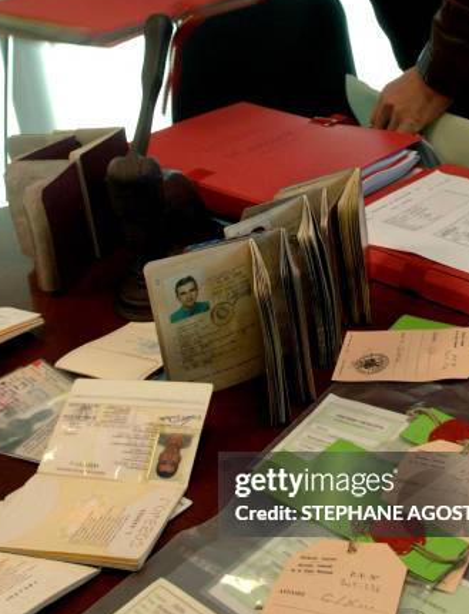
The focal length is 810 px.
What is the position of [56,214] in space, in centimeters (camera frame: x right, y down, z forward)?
(-23, -12, 105)

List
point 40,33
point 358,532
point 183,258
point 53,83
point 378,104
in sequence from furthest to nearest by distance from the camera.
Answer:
point 53,83 → point 378,104 → point 40,33 → point 183,258 → point 358,532

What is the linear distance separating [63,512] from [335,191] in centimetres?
45

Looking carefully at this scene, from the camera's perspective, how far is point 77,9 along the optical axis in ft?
4.02

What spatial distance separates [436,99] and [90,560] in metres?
1.03

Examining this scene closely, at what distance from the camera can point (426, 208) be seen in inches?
44.3

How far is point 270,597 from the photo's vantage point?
1.91 feet

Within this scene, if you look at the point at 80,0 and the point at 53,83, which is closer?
the point at 80,0

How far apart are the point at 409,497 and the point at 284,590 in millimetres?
137

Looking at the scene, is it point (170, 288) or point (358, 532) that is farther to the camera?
point (170, 288)

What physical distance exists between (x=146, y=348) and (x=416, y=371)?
301 mm

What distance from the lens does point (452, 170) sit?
1233 mm

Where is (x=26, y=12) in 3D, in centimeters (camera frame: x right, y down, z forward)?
(-31, -43, 122)

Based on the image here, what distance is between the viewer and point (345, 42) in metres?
1.77

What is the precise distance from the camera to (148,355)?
0.90 m

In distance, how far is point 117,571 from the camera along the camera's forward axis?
2.10ft

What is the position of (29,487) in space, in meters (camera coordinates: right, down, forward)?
(-0.18, 0.16, 0.72)

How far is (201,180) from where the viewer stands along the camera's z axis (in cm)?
121

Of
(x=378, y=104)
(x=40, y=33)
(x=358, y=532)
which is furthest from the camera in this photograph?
(x=378, y=104)

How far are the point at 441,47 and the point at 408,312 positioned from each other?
0.59 metres

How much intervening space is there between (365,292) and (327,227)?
4.4 inches

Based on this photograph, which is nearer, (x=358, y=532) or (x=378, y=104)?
(x=358, y=532)

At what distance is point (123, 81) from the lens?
8.96ft
